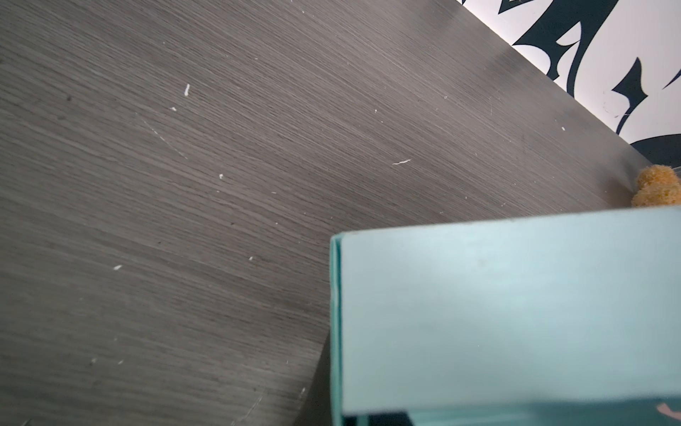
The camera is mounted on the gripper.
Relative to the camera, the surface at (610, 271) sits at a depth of 61 millimeters.
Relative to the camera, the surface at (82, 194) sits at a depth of 135 millimeters.
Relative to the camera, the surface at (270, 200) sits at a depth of 175 millimeters.
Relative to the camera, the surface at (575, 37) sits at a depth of 419 millimeters.
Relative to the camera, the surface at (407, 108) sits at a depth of 263 millimeters.
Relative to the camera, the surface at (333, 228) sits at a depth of 188 millimeters.
